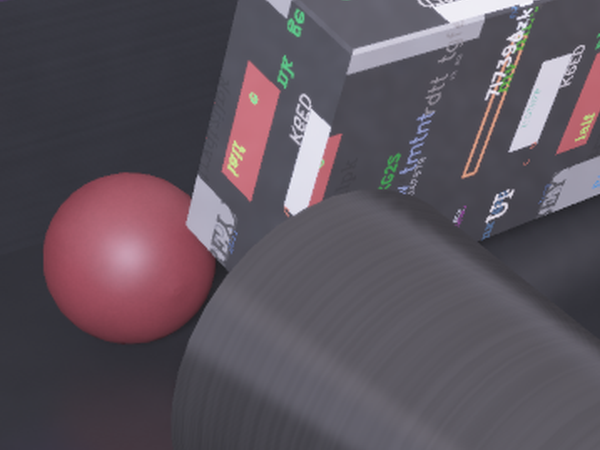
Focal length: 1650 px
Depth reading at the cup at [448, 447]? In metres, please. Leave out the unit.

0.269

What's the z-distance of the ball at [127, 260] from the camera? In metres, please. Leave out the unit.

0.393

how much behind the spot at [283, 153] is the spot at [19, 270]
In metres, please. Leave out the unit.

0.094

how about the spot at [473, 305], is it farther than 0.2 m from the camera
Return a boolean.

true

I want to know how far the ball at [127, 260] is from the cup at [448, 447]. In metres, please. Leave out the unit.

0.143

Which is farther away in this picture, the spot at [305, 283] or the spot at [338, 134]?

spot at [338, 134]

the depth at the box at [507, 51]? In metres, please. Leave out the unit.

0.371

